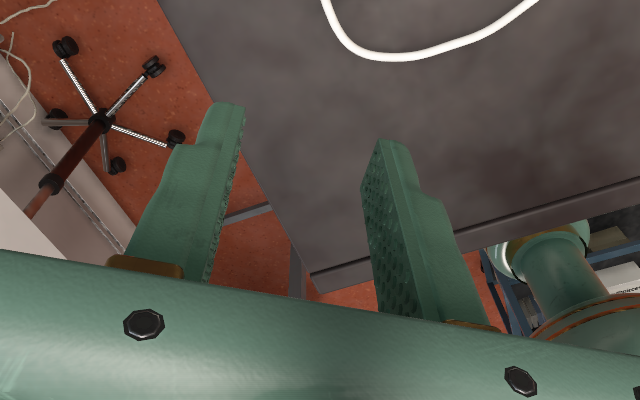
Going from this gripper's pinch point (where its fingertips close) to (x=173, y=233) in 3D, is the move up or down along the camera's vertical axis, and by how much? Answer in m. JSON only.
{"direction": "down", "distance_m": 0.022}

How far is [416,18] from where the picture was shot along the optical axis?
8.69 inches

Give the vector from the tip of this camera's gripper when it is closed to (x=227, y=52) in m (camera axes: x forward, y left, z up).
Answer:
(0.076, 0.040, 0.054)

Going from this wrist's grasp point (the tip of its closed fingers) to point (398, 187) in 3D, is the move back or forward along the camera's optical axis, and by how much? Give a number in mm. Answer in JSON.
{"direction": "back", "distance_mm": 25}

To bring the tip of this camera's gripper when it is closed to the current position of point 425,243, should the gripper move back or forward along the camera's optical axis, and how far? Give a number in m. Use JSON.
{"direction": "back", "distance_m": 0.044}

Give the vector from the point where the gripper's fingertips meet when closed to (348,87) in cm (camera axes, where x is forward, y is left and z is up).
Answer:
(8.8, -1.9, 4.0)

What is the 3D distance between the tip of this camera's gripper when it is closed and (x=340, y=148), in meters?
0.109

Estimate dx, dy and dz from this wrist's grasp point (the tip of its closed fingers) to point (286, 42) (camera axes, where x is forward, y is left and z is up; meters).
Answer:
(0.074, 0.011, 0.058)

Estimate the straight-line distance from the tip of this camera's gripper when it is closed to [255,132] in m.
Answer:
0.107

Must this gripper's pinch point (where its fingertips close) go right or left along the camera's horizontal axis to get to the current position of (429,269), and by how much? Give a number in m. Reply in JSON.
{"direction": "right", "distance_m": 0.027}

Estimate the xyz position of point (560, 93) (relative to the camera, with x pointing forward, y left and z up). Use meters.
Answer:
(0.243, -0.122, 0.054)

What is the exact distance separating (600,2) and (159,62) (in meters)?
1.585

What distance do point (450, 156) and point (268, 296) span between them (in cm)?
21.6

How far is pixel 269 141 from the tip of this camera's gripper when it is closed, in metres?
0.108

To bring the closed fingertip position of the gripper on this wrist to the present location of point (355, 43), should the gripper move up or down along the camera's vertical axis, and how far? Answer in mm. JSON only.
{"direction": "up", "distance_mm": 58}

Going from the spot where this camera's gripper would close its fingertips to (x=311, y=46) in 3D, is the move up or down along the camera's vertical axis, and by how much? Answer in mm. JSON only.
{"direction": "up", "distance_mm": 57}

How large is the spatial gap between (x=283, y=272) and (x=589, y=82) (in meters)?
1.995

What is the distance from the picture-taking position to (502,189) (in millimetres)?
277

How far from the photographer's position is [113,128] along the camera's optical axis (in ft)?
5.255

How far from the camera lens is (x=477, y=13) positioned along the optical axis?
22.0 centimetres
